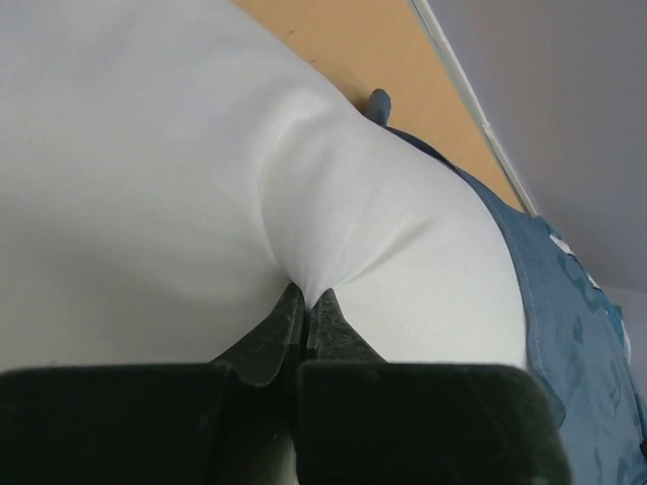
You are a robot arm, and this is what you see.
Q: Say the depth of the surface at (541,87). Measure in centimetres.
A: 52.4
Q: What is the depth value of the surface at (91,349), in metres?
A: 0.205
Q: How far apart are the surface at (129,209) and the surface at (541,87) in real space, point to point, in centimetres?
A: 54.3
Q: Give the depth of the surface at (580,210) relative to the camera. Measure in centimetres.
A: 71.9
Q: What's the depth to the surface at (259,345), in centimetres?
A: 8.8
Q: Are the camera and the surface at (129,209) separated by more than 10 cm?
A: Yep
